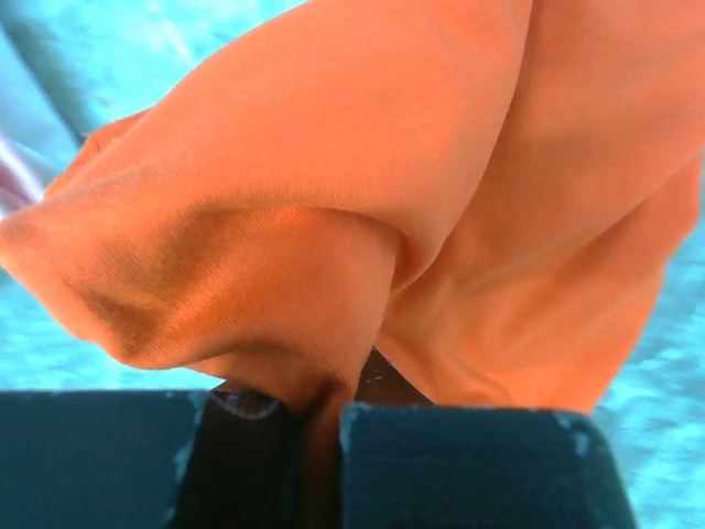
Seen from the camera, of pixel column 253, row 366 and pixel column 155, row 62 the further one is pixel column 155, row 62.
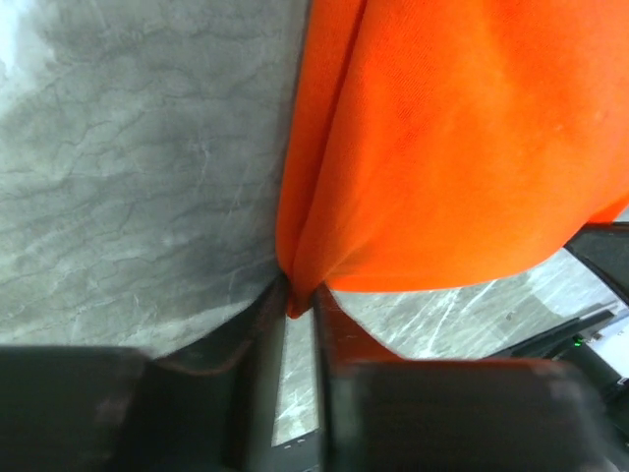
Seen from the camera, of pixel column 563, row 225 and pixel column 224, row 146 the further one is pixel column 563, row 225.
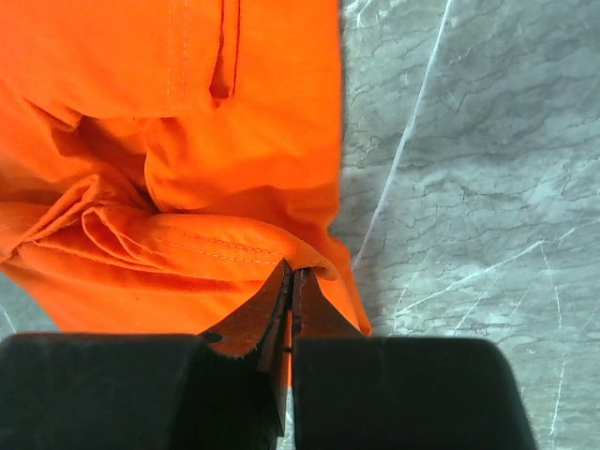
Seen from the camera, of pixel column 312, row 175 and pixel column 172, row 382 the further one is pixel column 312, row 175.
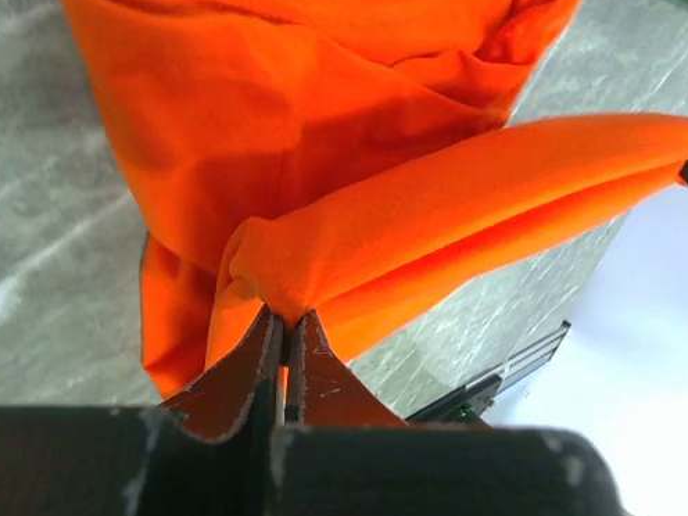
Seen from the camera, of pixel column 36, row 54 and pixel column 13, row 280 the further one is pixel column 13, row 280.
